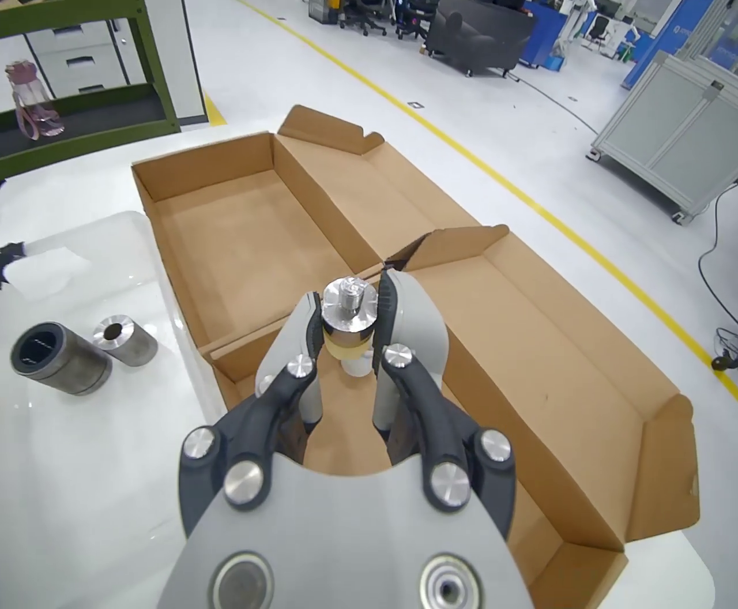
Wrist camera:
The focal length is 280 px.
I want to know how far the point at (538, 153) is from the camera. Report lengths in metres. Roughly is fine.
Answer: 2.11
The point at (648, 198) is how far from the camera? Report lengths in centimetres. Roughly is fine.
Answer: 208
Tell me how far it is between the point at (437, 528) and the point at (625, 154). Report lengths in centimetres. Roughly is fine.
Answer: 320
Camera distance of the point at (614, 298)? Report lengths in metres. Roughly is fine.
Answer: 1.32
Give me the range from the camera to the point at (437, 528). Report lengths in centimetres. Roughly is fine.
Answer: 5
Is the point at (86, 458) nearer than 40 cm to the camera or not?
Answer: Yes
